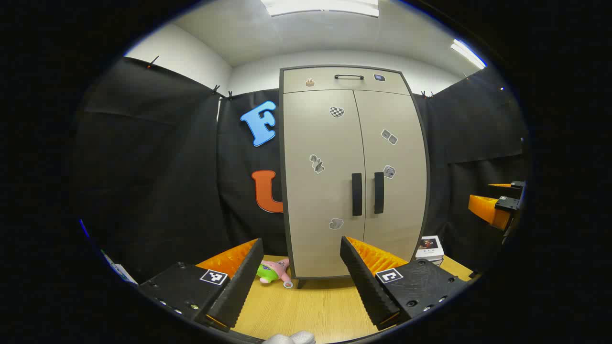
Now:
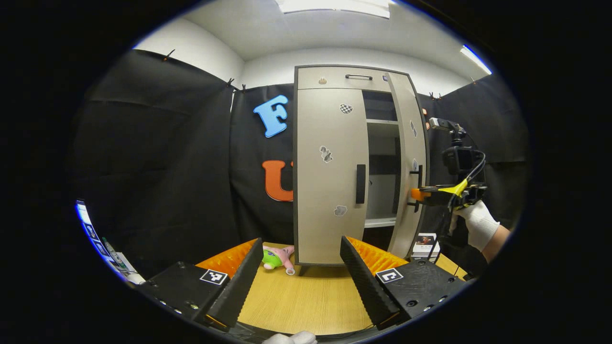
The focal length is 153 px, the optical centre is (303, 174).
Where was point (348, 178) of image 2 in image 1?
[342, 187]
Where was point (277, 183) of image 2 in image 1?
[268, 194]
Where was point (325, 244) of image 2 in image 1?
[321, 256]
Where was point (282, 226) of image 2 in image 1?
[275, 238]
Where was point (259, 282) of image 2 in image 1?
[257, 294]
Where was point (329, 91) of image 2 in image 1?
[317, 93]
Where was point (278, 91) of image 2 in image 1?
[266, 97]
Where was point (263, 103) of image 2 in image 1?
[250, 110]
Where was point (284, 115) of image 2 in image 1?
[272, 122]
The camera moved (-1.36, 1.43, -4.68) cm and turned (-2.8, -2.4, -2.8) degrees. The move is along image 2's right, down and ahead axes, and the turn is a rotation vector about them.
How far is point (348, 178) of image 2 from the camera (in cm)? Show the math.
In image 1: (342, 187)
Lens distortion: small
With the camera's turn undone = (342, 187) rotated by (2.8, 2.4, 2.8) degrees = (348, 182)
Parallax in y = 182 - 178 = 4 px, too small to triangulate
Depth ≈ 51.8 cm
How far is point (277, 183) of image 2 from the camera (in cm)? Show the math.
In image 1: (268, 194)
Lens distortion: small
With the camera's turn undone = (268, 194) rotated by (2.8, 2.4, 2.8) degrees = (274, 185)
Parallax in x = 274 - 277 = -3 px, too small to triangulate
Depth ≈ 104.9 cm
